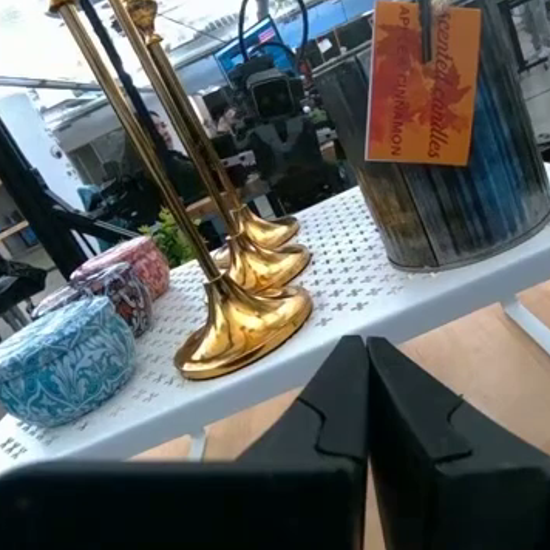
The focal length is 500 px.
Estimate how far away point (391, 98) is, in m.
0.161
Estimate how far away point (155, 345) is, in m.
0.267
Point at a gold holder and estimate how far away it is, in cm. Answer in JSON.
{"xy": [252, 320], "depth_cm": 21.0}
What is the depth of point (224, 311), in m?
0.215
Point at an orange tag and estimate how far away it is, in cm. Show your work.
Position in the image: (420, 107)
Opposite edges: (372, 80), (475, 86)
Span in pixels = √((475 − 372)² + (86 − 80)²) = 103 px
Physical span ≈ 3.4 cm
Distance from the camera = focal length × physical span / span in pixels = 500 × 3.4 / 103 = 16.5 cm
